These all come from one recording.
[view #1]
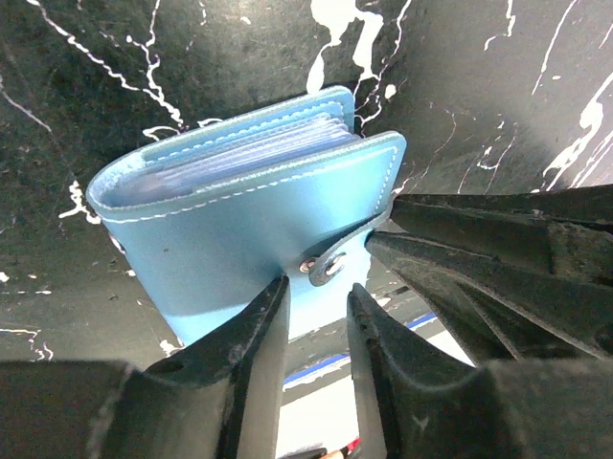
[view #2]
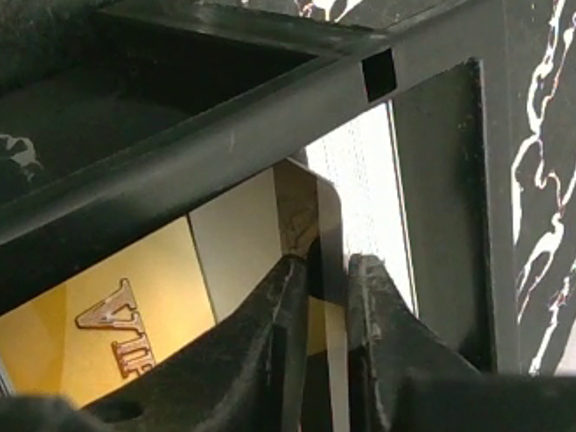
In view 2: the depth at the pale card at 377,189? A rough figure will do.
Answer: 138 millimetres.
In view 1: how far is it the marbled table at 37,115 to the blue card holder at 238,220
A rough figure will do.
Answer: 49 millimetres.
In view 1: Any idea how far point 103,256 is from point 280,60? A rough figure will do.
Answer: 76 millimetres.
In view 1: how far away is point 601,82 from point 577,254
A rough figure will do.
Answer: 108 millimetres.
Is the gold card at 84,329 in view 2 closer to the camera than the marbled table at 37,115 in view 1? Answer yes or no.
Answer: No.
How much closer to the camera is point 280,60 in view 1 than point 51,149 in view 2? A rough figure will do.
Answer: 29 millimetres.
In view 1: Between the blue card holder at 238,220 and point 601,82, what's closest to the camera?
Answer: The blue card holder at 238,220.
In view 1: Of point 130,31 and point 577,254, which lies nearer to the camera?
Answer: Point 130,31.
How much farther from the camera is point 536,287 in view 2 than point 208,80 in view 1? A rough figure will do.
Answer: 244 millimetres.
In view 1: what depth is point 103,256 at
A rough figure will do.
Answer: 124 millimetres.
